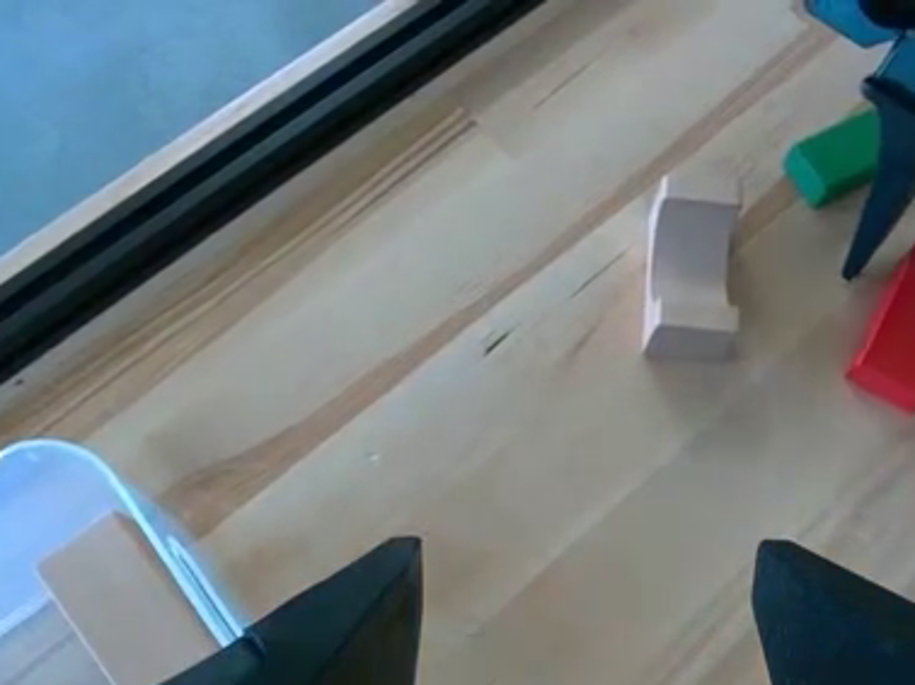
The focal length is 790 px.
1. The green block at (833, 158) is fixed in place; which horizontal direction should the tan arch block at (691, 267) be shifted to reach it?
right
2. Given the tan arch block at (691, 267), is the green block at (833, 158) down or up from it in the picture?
up
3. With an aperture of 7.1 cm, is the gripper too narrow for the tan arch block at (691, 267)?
no
